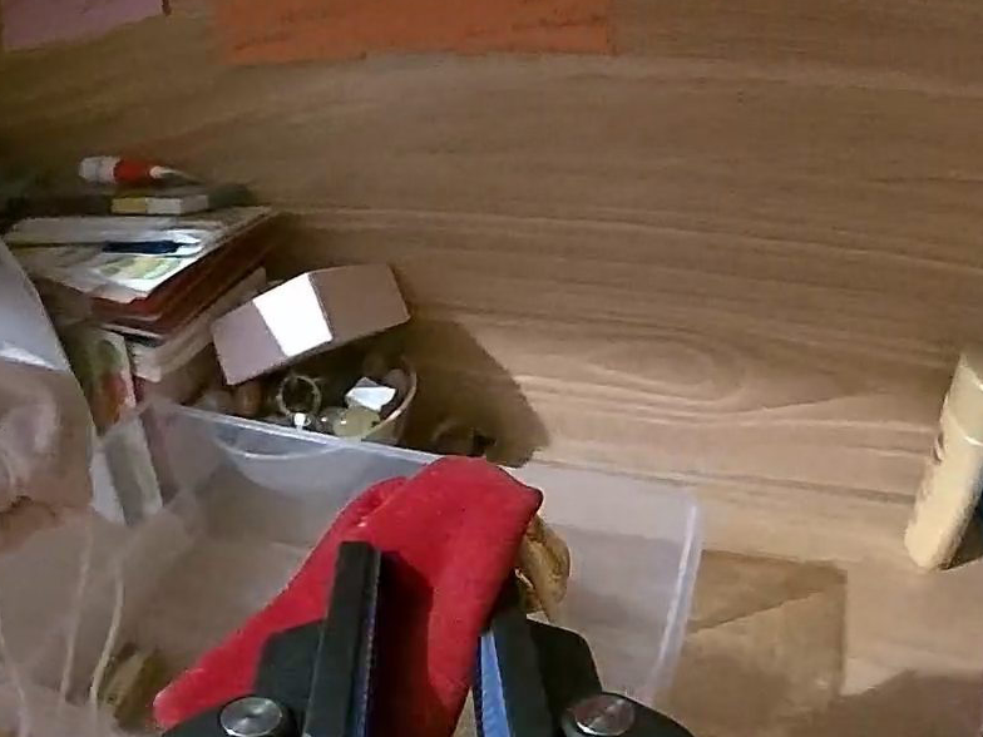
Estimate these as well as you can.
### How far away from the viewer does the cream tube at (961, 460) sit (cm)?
The cream tube at (961, 460) sits about 26.0 centimeters away.

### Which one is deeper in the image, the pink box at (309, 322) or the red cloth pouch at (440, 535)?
Looks like the pink box.

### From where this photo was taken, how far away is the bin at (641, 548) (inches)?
Depth: 10.9 inches.

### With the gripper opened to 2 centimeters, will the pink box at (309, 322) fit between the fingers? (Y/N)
N

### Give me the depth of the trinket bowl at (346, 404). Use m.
About 0.372 meters.

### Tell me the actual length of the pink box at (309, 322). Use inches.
My estimate is 3.8 inches.

